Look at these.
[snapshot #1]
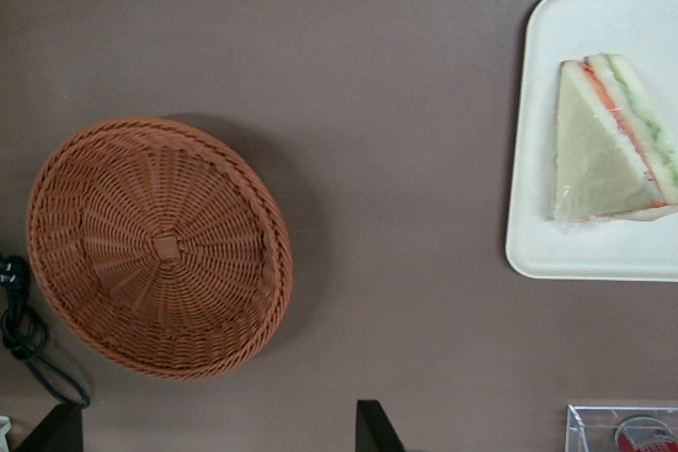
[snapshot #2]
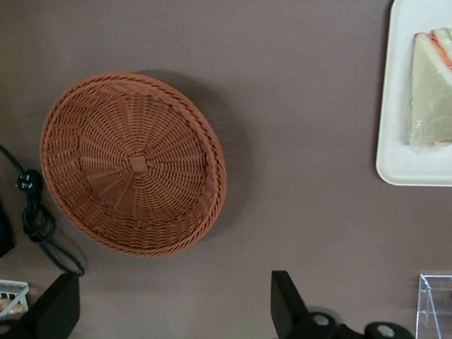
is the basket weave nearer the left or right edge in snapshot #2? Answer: Left
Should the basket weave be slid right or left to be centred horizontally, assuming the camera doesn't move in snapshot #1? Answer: Right
